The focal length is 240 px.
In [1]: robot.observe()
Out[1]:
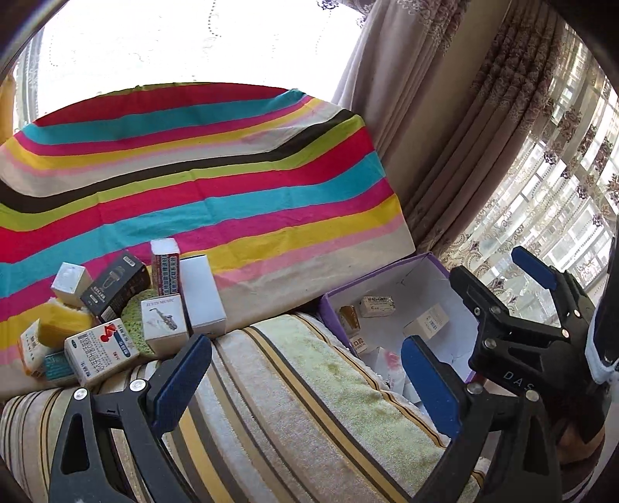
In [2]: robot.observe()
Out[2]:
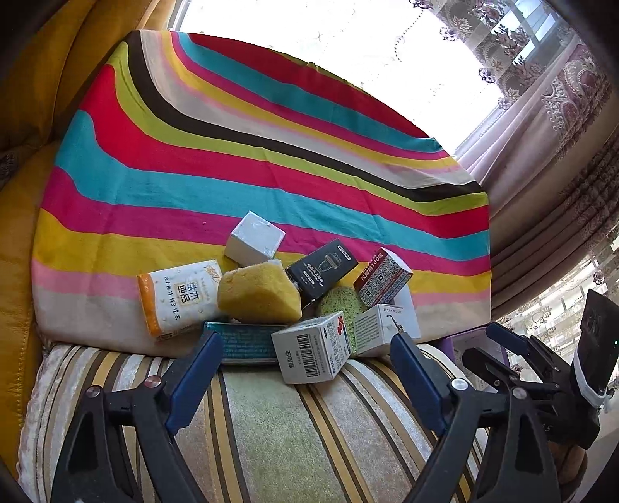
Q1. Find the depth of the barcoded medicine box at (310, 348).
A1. 15.5 cm.

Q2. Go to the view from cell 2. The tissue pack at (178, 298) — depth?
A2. 16.3 cm.

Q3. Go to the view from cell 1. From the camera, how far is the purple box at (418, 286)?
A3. 50.6 cm.

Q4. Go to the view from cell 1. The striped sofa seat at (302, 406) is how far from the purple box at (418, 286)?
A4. 44.8 cm.

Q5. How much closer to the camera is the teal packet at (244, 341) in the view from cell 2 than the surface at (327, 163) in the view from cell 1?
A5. 34.5 cm.

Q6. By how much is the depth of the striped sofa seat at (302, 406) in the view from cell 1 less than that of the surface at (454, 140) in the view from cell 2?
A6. 52.8 cm.

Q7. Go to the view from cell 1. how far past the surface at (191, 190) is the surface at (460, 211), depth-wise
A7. 48.9 cm.

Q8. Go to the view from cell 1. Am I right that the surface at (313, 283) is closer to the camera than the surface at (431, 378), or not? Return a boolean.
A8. False

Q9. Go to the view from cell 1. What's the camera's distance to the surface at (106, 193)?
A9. 30.9 cm.

